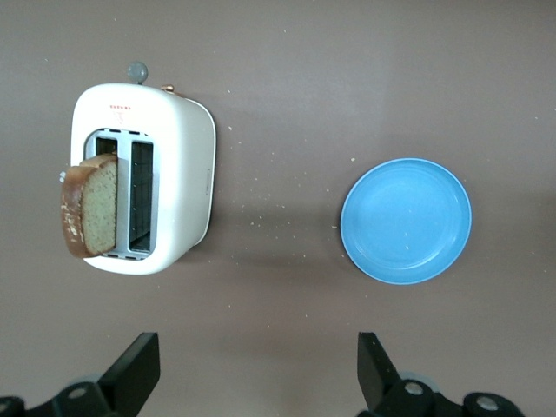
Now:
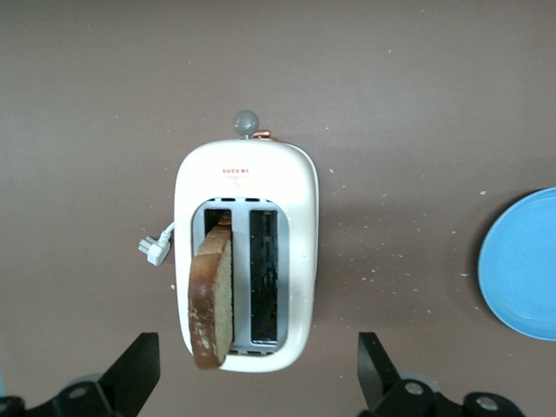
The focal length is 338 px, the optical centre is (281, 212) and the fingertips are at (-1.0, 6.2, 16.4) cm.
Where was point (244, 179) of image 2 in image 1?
[127, 115]
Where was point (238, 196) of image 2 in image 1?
[122, 129]
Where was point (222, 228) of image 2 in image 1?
[111, 154]
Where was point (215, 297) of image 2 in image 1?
[86, 198]
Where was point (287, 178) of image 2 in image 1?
[161, 117]
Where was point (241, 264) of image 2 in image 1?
[123, 185]
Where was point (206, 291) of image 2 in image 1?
[76, 190]
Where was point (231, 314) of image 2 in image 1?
[113, 224]
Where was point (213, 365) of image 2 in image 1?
[82, 252]
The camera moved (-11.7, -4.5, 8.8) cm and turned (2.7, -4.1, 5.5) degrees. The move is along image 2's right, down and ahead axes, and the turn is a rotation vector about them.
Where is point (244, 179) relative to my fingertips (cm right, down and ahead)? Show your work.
In image 1: (127, 115)
Lens distortion: small
Without the rotation = (127, 115) rotated by (-2.7, 4.1, -5.5) degrees = (149, 148)
Disparity in x = 149 - 244 = -95 px
Pixels from centre = 149 - 281 = -132 px
Depth = (focal length * move right - pixels from centre * move ahead) / disparity = (338 * (-11.7) - (-132) * 8.8) / (-95) = (-3954.6 - (-1161.6)) / (-95) = -2793 / (-95) = 29.4 cm
Right of the camera = (x - centre x) * depth / focal length = (244 - 281) * 29.4 / 338 = -3.2 cm
Down from the camera = (y - centre y) * depth / focal length = (179 - 212) * 29.4 / 338 = -2.9 cm
Offset = (right, down, depth) - fingertips = (-3.2, -2.9, 29.4) - (-1.0, 6.2, 16.4) = (-2.2, -9.1, 13.0) cm
Between the fingers? no
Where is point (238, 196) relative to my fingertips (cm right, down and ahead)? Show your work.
In image 1: (122, 129)
Lens distortion: small
Without the rotation = (122, 129) rotated by (-2.7, 4.1, -5.5) degrees = (146, 162)
Disparity in x = 146 - 238 = -92 px
Pixels from centre = 146 - 281 = -135 px
Depth = (focal length * move right - pixels from centre * move ahead) / disparity = (338 * (-11.7) - (-135) * 8.8) / (-92) = (-3954.6 - (-1188)) / (-92) = -2766.6 / (-92) = 30.1 cm
Right of the camera = (x - centre x) * depth / focal length = (238 - 281) * 30.1 / 338 = -3.8 cm
Down from the camera = (y - centre y) * depth / focal length = (196 - 212) * 30.1 / 338 = -1.4 cm
Offset = (right, down, depth) - fingertips = (-3.8, -1.4, 30.1) - (-1.0, 6.2, 16.4) = (-2.8, -7.6, 13.7) cm
Between the fingers? no
